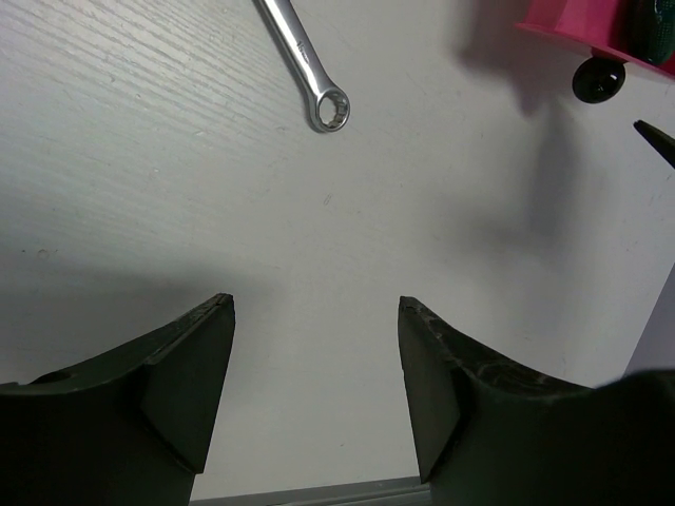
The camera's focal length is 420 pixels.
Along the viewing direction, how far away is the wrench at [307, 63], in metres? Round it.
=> 0.21 m from the camera.
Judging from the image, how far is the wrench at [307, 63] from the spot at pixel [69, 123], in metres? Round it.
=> About 0.11 m, straight-line.
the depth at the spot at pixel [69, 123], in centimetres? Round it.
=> That's 17 cm.
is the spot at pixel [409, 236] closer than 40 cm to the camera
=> yes
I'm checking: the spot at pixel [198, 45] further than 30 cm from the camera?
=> no
